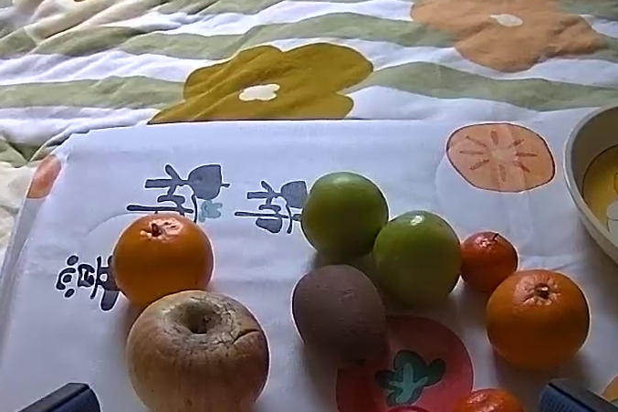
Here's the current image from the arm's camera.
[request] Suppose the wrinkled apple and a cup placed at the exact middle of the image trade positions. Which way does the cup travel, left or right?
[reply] left
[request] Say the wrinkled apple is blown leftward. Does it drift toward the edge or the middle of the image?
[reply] the edge
